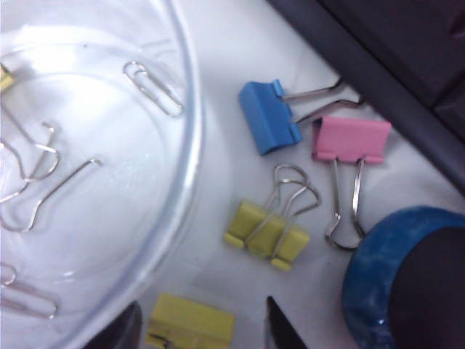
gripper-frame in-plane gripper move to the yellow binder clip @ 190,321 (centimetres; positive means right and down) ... [-0.5, 1.2]
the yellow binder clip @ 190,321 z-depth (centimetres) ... 10.4
